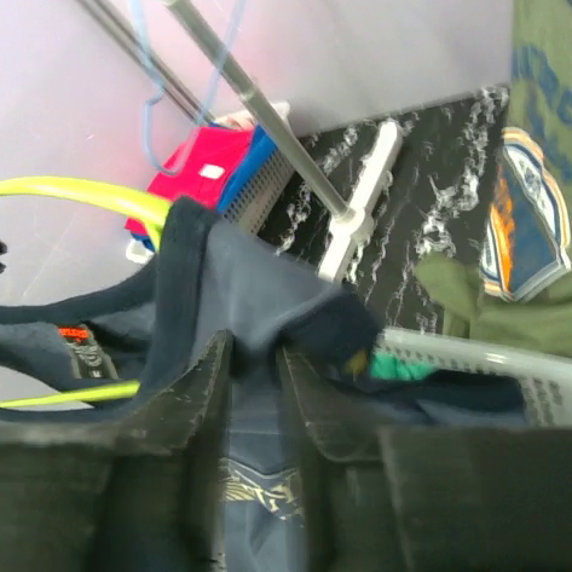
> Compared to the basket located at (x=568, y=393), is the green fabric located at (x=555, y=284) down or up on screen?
up
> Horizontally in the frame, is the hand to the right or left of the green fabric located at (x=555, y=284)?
left
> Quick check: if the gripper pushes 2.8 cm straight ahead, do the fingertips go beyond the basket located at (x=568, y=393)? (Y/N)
N
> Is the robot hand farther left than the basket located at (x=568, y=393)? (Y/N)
Y
